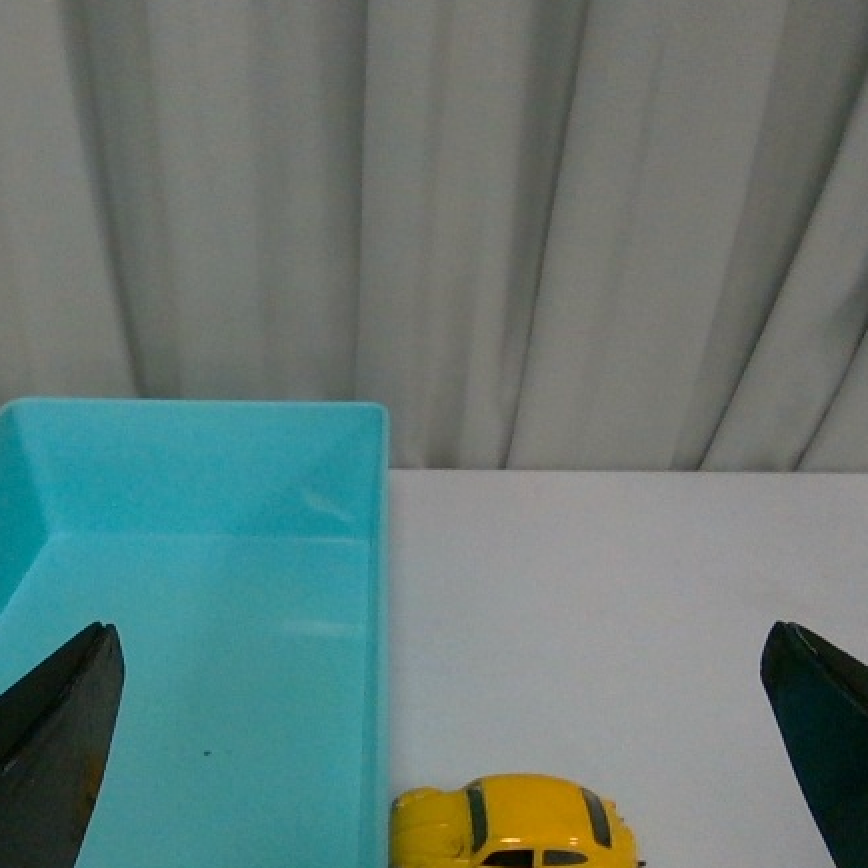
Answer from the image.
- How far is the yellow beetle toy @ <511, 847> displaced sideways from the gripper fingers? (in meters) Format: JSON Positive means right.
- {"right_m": 0.051}
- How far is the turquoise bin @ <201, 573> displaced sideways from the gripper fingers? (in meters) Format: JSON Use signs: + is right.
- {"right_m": -0.112}
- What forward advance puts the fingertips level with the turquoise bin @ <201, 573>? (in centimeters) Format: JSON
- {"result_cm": 34.0}
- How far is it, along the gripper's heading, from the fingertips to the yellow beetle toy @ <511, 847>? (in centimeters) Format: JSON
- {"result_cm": 11.6}
